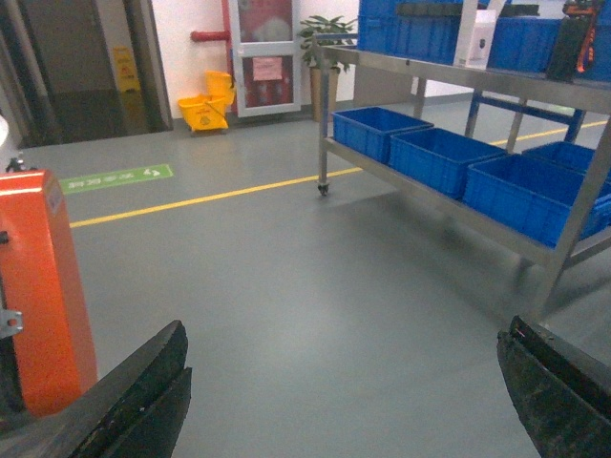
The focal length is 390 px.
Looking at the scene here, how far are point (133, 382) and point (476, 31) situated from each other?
165.4cm

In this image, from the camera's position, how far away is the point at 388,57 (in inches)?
67.03

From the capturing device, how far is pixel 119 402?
7.1cm

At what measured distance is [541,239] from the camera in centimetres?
131.6

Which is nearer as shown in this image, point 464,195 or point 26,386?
point 26,386

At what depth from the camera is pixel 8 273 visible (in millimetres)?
635

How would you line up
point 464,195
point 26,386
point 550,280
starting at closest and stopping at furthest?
1. point 26,386
2. point 550,280
3. point 464,195

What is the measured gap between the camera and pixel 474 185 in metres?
1.498

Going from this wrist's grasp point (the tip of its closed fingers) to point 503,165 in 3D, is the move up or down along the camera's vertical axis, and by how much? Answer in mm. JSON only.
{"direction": "up", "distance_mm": 337}

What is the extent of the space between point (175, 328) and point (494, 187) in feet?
4.981

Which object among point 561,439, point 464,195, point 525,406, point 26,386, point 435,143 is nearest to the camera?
point 561,439

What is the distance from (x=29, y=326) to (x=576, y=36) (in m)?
1.507

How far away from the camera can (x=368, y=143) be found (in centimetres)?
200.9

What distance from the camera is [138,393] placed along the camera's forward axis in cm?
7.6

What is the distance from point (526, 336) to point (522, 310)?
1.722 m

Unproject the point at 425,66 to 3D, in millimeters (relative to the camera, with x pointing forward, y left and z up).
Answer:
(1526, -436, 686)

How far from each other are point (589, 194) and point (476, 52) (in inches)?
26.72

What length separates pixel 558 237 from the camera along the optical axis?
126.3 centimetres

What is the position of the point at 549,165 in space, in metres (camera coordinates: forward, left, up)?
(1.564, -0.951, 0.299)

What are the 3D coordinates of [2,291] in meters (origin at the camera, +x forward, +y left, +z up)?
(0.628, 0.511, -0.086)

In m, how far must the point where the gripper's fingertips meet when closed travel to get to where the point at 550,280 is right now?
1.410

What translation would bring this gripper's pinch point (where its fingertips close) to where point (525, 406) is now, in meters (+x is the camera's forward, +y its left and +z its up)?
(0.003, -0.048, -0.023)

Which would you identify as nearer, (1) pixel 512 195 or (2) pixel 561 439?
(2) pixel 561 439

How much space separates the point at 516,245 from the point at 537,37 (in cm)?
70.0

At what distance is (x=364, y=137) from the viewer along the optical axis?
2020 mm

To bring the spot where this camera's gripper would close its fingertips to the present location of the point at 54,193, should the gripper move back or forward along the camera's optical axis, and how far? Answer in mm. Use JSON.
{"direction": "forward", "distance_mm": 605}
